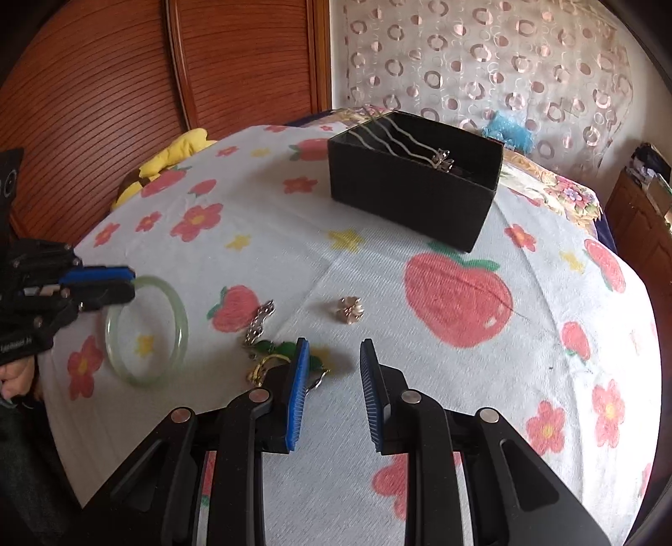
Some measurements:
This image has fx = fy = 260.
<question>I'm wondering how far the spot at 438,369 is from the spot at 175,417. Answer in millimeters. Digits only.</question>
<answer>123</answer>
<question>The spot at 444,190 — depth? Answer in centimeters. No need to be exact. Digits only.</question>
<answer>15</answer>
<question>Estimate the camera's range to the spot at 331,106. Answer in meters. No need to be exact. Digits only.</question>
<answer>1.94</answer>
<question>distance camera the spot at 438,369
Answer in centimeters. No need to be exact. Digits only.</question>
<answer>12</answer>
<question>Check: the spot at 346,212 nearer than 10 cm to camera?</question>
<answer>No</answer>
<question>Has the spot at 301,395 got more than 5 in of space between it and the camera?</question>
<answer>No</answer>
